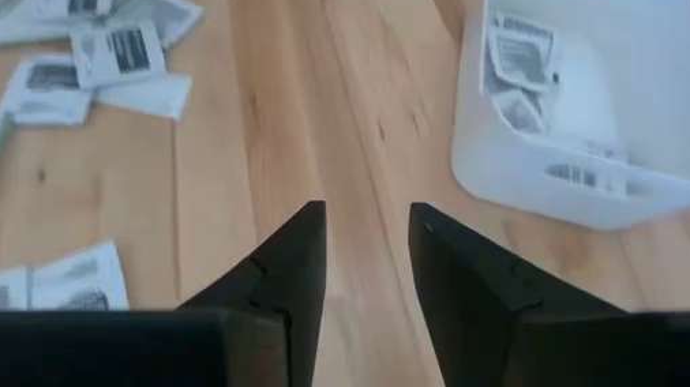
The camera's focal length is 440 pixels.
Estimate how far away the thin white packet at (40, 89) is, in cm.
26.8
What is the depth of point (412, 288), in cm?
25.4
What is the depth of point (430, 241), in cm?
8.8
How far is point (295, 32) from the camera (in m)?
0.34
